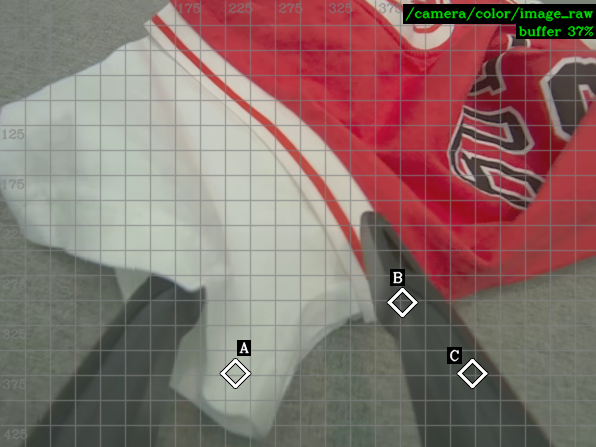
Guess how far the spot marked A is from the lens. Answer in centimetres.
The spot marked A sits about 10.2 centimetres away.
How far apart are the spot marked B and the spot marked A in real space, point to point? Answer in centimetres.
The distance is about 5.2 centimetres.
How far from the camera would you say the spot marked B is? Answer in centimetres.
Looks like 7.9 centimetres.
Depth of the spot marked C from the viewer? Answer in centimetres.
Maybe 6.4 centimetres.
